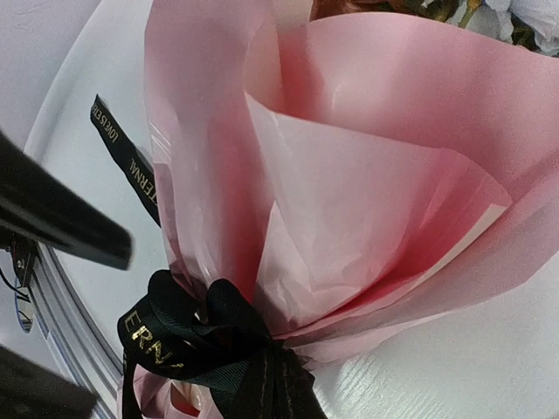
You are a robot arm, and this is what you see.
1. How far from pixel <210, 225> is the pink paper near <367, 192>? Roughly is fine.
~6cm.
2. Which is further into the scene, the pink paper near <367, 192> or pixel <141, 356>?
Pixel <141, 356>.
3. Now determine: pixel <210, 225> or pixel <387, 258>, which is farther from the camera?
Pixel <210, 225>.
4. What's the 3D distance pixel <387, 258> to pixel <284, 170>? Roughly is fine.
~4cm.
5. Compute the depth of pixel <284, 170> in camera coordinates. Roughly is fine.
~6cm.
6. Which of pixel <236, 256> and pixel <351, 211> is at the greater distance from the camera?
Pixel <236, 256>.
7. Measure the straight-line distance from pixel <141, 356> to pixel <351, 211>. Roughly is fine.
~10cm.
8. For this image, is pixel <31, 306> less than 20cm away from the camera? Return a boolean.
False
